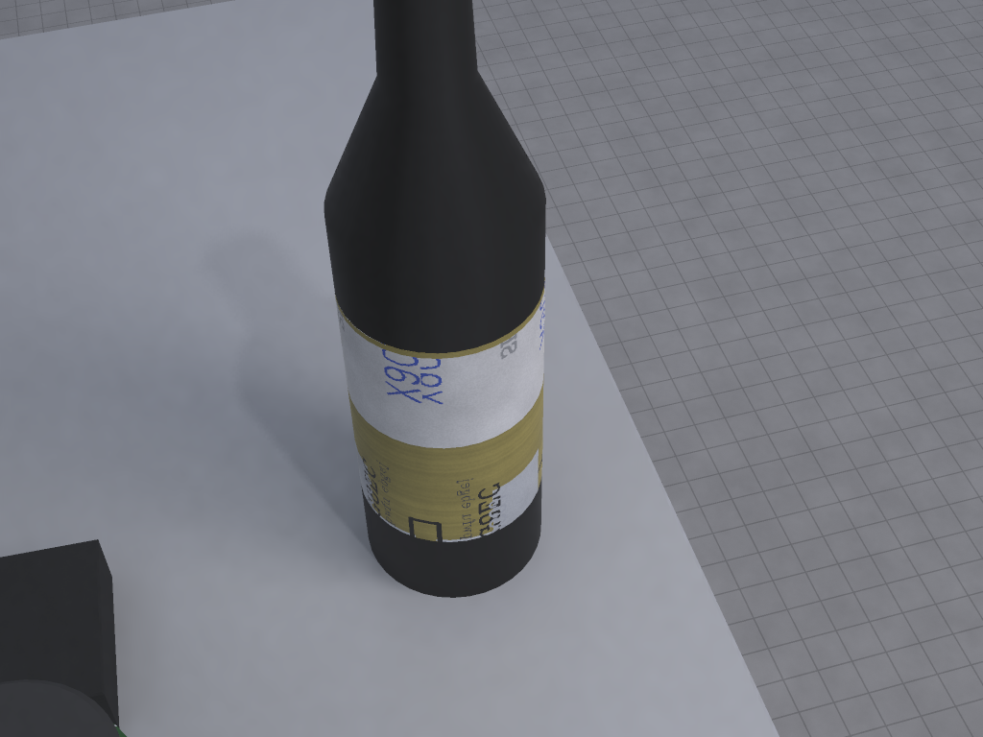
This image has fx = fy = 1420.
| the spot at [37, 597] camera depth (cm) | 56.6 |
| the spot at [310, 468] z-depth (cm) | 64.5 |
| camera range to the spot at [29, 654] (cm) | 54.9 |
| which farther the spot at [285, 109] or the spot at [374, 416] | spot at [285, 109] |
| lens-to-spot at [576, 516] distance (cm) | 62.5 |
